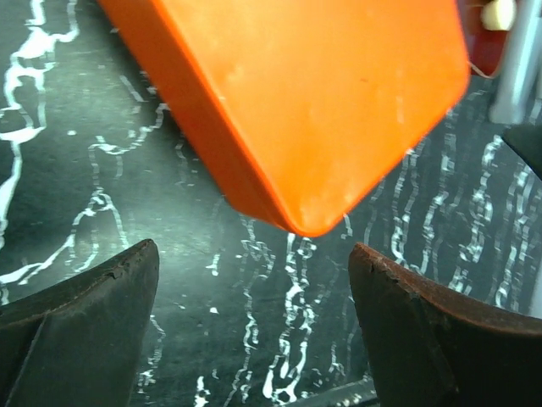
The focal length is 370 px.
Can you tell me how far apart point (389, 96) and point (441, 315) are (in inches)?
7.05

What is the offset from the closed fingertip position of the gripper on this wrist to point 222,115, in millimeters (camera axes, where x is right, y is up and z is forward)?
(-16, 60, 23)

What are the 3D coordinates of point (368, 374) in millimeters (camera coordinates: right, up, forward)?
(104, -181, 388)

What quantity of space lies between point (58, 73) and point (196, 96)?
7.6cm

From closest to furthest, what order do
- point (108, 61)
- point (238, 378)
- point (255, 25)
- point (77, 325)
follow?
point (77, 325)
point (255, 25)
point (108, 61)
point (238, 378)

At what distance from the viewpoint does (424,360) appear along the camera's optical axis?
0.274 feet

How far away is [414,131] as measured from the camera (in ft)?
0.801

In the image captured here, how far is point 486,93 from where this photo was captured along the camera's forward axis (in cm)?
42.1

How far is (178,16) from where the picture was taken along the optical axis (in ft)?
0.498

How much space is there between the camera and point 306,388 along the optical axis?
13.27 inches

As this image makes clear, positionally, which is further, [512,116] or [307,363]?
[512,116]

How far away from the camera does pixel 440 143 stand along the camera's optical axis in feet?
1.269

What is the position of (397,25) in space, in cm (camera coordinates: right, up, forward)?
(7.6, 10.7, 22.3)

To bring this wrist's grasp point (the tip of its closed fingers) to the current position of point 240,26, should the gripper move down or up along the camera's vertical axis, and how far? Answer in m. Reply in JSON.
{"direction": "up", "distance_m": 0.100}

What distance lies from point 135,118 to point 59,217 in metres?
0.070

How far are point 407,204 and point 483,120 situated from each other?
0.155 meters

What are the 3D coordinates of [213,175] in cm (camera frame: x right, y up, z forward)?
(-3.8, 1.9, 24.0)

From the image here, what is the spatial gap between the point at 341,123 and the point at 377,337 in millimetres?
129

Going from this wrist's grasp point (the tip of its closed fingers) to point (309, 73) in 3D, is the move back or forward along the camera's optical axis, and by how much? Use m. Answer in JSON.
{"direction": "forward", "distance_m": 0.044}

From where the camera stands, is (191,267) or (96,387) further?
(191,267)

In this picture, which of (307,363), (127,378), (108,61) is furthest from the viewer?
(307,363)

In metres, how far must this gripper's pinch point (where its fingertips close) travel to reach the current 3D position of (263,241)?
0.131

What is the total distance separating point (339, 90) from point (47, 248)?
0.605 feet

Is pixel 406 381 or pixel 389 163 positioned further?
pixel 389 163

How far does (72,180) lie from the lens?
0.198m

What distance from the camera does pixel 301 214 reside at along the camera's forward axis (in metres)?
0.201

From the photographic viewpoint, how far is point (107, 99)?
0.201m
